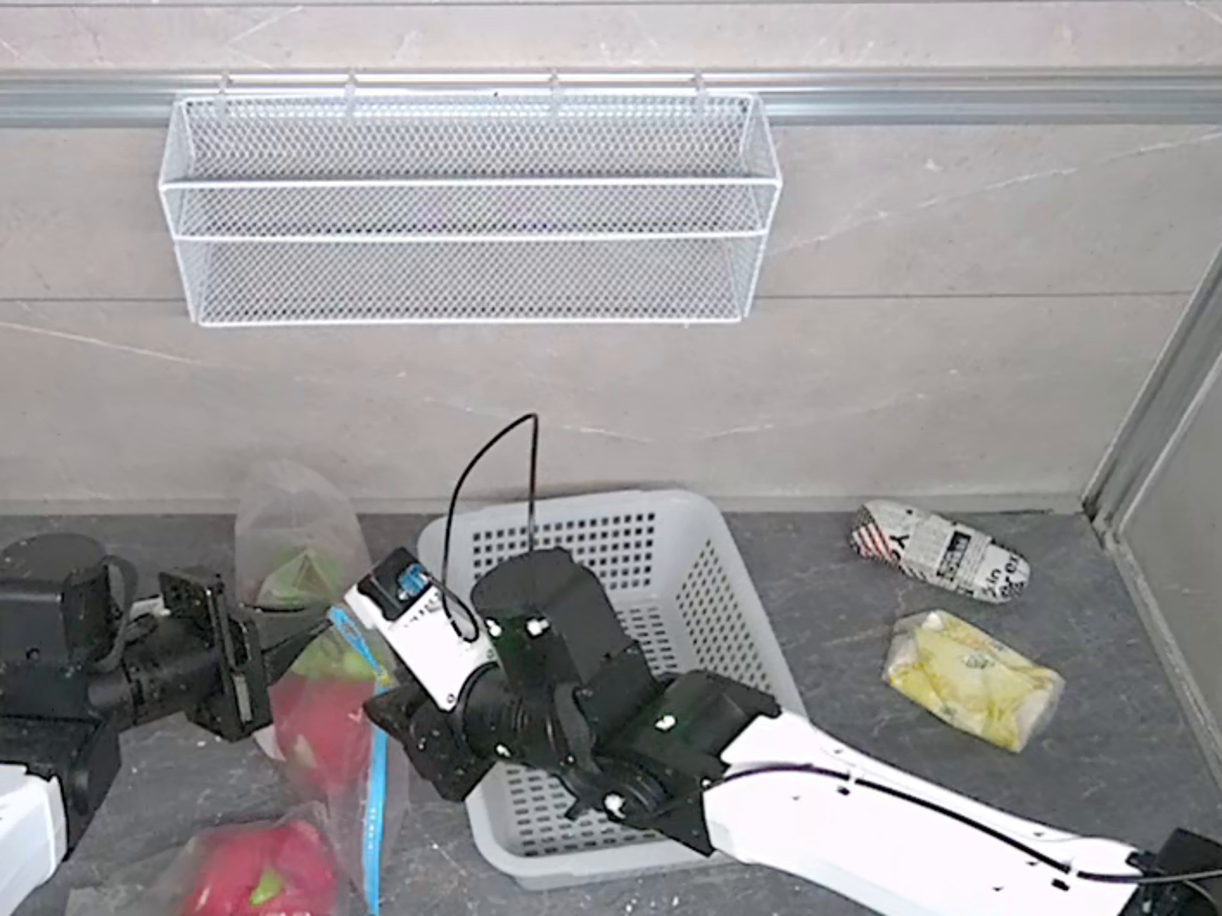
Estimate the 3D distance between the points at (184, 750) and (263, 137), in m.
0.492
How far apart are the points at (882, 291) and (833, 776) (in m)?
0.656
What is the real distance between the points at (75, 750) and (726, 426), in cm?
75.2
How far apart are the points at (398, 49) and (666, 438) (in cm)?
45.7
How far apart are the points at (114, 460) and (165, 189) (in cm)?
41.2
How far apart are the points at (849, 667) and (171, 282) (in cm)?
65.5
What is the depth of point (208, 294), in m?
0.979
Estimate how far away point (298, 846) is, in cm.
91.6
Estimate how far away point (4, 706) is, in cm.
68.2
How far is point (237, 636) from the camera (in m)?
0.750
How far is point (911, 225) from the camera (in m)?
1.034
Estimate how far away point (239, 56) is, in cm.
92.7
